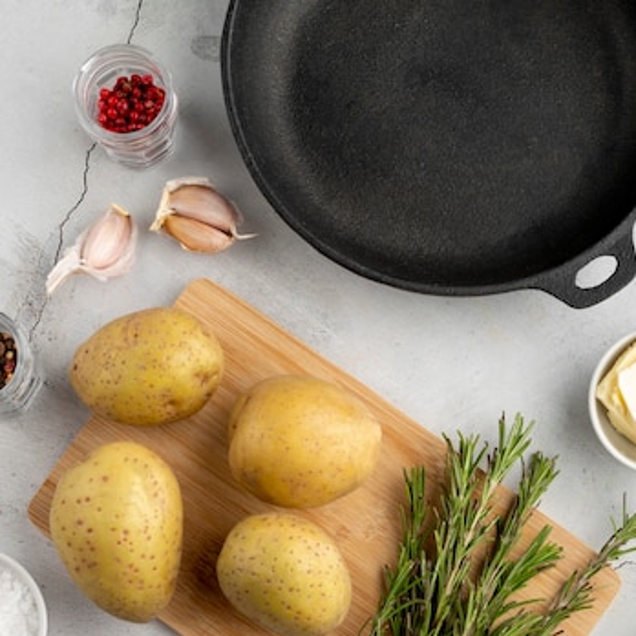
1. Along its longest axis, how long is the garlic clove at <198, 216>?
Approximately 4.7 cm
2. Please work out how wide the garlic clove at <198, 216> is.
Approximately 3.2 cm
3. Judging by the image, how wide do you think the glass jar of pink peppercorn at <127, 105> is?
Approximately 4.6 cm
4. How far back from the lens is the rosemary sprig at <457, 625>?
Approximately 80.9 cm
